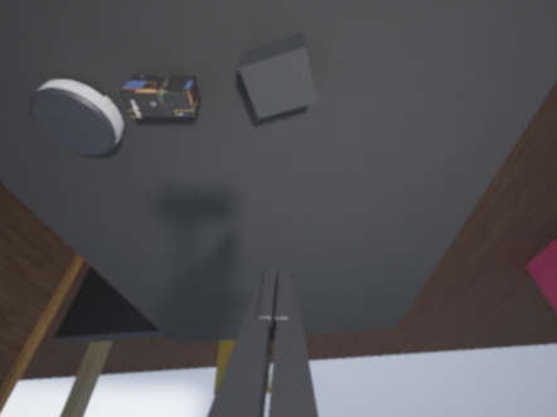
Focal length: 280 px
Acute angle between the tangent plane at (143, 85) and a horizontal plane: 90°
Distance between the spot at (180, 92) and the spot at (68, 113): 136 millimetres
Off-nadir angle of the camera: 45°
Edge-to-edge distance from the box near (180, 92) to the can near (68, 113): 36 millimetres
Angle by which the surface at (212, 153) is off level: 0°
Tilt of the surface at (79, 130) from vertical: 90°
